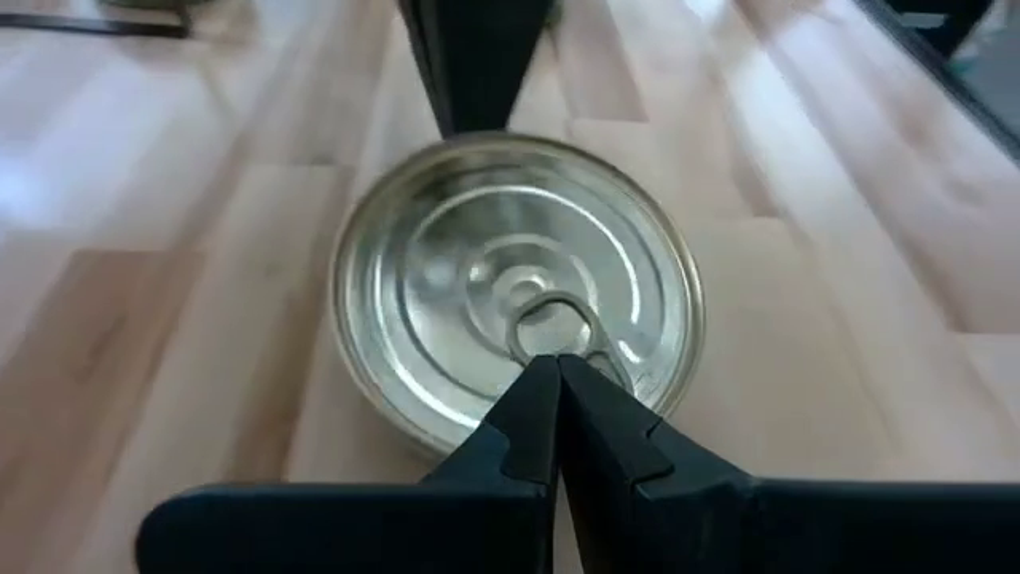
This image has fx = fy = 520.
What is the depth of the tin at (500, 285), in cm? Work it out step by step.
Real size ≈ 8.1 cm
Endpoints: (332, 315), (689, 253)
Size in the image = √((689 − 332)² + (315 − 253)²) = 362 px
Distance from the camera = focal length × real size / size in the image = 520 × 8.1 / 362 = 11.6 cm
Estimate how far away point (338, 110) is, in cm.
20.0
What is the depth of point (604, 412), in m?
0.078
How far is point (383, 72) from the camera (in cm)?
21.6
